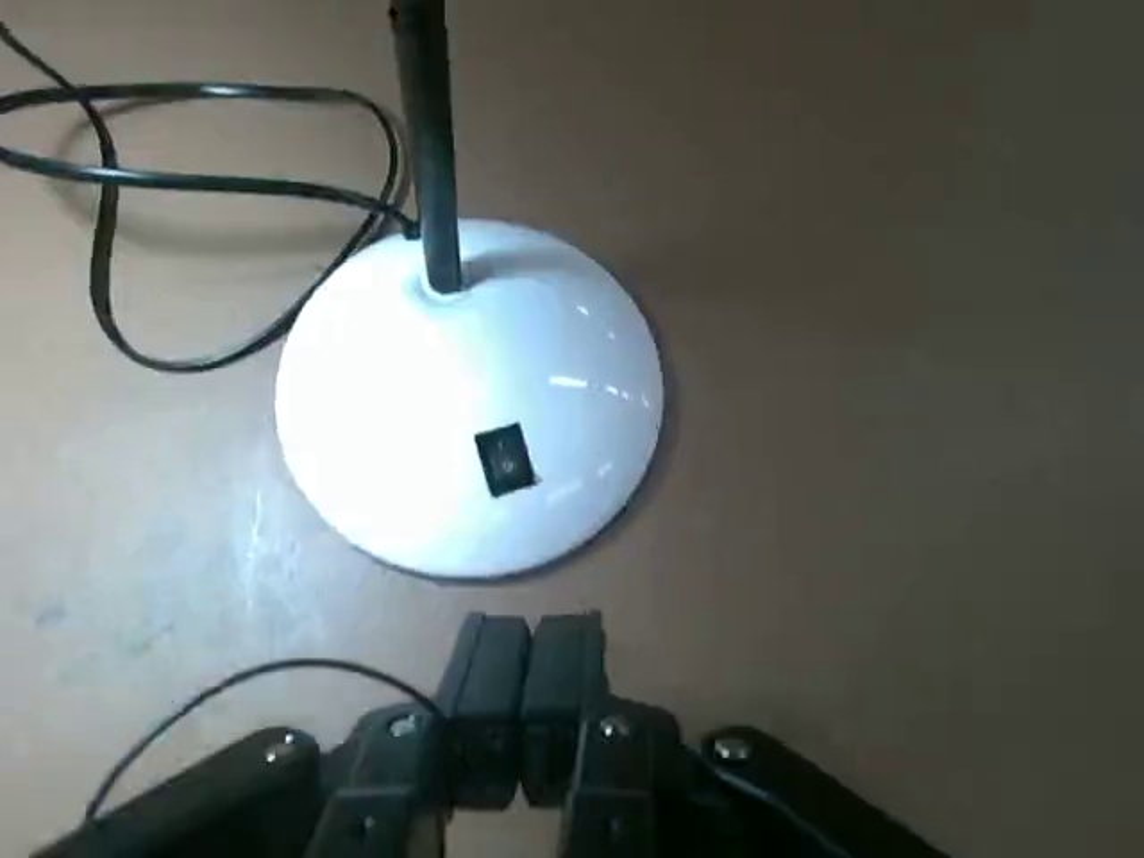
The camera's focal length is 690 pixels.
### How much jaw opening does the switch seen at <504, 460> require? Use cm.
Somewhere near 1.6 cm.

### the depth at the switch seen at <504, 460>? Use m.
I'd say 0.241 m.

